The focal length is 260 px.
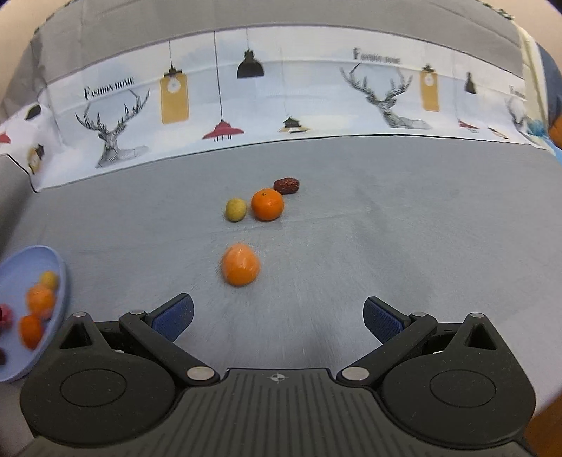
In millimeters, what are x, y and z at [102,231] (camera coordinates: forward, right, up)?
(300, -241, 6)

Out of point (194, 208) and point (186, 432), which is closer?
point (186, 432)

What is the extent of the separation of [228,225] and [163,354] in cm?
23.9

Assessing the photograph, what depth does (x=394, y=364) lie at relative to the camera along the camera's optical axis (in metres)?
0.061

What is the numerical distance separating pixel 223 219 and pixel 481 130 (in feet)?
2.338

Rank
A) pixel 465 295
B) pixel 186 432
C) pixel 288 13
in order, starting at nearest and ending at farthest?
1. pixel 186 432
2. pixel 465 295
3. pixel 288 13

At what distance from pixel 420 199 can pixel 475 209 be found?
0.094 metres

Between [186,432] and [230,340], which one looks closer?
[186,432]

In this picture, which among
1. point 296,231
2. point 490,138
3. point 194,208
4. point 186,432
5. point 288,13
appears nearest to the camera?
point 186,432

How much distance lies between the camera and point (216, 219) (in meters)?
0.308

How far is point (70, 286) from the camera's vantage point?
23.3cm

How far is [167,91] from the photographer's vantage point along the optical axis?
0.463 m

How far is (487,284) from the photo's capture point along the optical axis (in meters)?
0.212

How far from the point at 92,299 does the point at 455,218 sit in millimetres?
447

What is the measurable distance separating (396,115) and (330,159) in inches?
10.81

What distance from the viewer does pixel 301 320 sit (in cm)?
21.0

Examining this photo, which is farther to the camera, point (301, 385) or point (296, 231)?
point (296, 231)

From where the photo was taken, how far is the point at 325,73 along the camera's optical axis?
0.492 meters

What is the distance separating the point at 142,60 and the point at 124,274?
0.470 metres

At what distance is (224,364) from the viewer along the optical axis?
18.3cm

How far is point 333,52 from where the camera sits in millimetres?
471

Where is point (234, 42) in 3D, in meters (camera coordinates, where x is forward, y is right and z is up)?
(0.437, -0.095, 0.406)

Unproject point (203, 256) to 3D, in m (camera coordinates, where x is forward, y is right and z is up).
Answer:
(0.265, -0.080, -0.022)
